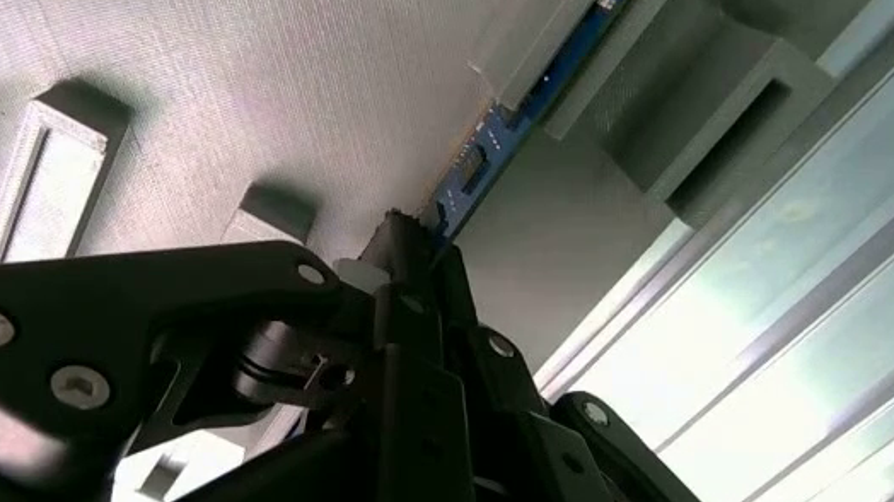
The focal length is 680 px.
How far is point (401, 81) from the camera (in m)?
0.144
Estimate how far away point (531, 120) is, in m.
0.126
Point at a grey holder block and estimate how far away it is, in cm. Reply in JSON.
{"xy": [751, 86], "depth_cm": 12.1}
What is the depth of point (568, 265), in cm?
16.6
